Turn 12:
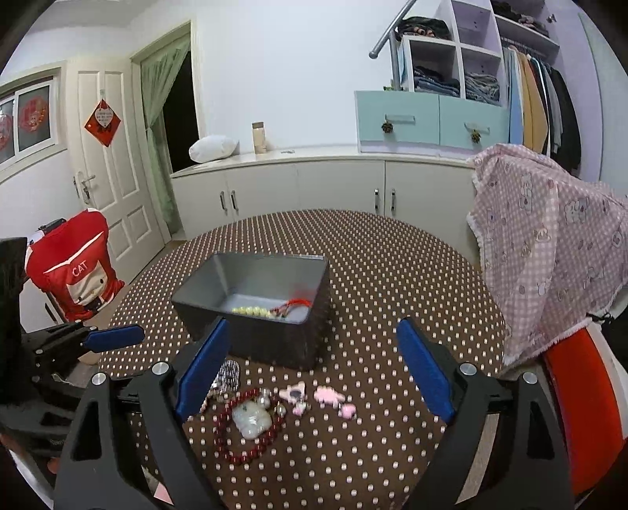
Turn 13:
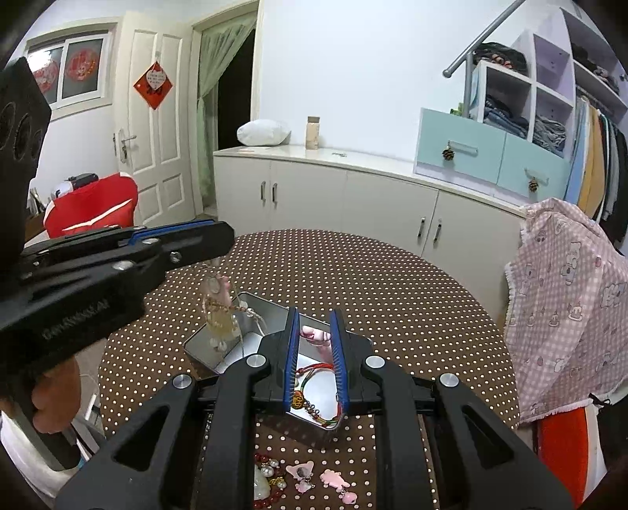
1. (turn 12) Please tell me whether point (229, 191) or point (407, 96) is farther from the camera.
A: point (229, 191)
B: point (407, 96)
A
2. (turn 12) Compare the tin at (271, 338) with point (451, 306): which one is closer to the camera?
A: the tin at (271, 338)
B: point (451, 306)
A
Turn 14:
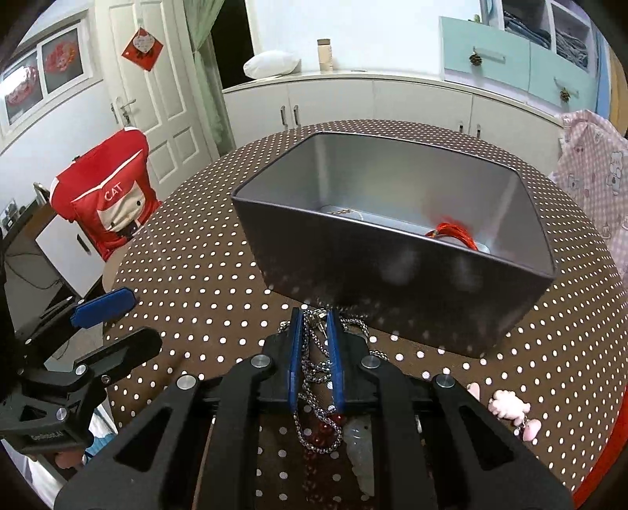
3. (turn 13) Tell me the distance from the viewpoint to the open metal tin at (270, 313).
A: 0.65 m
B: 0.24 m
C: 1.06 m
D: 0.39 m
B
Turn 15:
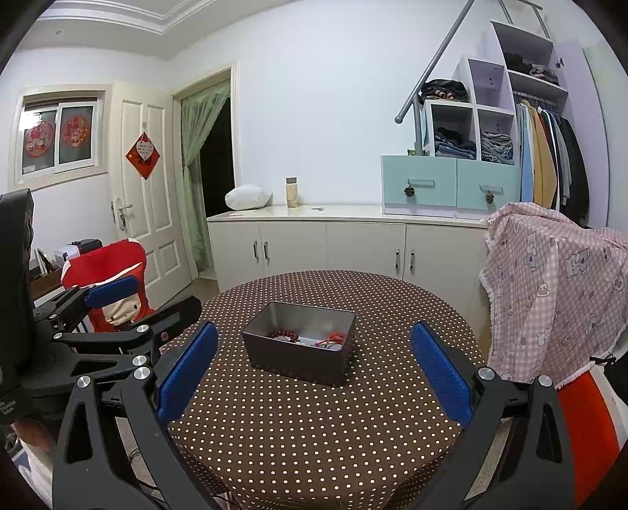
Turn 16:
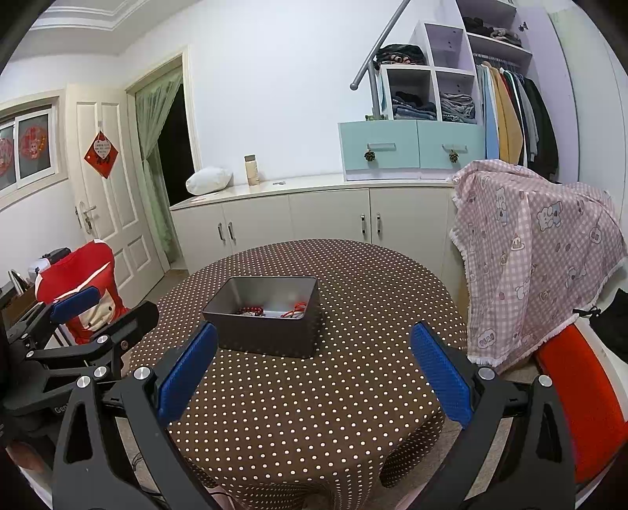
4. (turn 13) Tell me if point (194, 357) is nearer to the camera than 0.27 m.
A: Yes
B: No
A
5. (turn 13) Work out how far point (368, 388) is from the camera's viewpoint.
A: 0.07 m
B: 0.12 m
A
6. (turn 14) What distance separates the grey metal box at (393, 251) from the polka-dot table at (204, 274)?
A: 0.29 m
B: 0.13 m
B
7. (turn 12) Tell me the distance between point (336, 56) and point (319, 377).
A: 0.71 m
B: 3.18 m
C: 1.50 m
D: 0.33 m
C
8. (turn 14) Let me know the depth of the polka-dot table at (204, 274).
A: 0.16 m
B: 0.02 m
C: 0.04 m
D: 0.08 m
A
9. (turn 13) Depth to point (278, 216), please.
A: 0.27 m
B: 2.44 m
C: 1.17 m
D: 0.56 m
C
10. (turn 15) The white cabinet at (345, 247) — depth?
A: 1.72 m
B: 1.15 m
B
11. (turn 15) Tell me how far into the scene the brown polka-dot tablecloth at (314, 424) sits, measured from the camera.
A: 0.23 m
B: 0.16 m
A
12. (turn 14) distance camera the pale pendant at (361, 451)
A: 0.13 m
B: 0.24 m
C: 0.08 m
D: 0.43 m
C
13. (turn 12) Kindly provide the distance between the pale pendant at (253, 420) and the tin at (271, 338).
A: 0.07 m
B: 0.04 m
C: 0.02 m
A
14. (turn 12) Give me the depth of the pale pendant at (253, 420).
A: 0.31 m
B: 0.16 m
B
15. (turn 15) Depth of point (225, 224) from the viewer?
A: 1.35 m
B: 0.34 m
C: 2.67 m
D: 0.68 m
A
